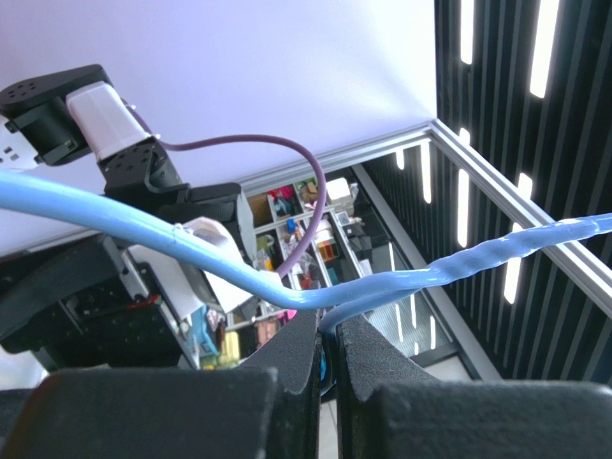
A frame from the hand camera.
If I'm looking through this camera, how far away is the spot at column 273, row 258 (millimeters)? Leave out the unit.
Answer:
5273
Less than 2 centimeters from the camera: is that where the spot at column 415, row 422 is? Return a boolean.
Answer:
false
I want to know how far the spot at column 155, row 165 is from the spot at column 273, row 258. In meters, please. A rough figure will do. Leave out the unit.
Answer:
4.94
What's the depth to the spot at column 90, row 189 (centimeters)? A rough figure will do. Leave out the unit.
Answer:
76
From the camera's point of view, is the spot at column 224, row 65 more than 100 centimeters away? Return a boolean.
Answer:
false
